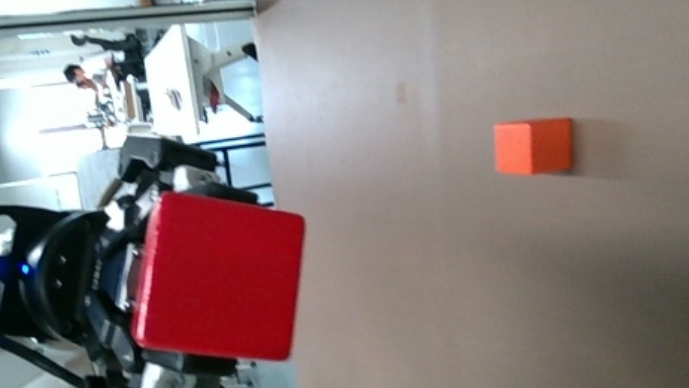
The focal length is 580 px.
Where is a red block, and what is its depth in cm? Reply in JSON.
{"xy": [531, 145], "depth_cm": 54.7}
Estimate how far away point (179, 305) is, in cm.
18.2
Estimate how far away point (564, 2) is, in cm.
53.8
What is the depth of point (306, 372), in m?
1.542
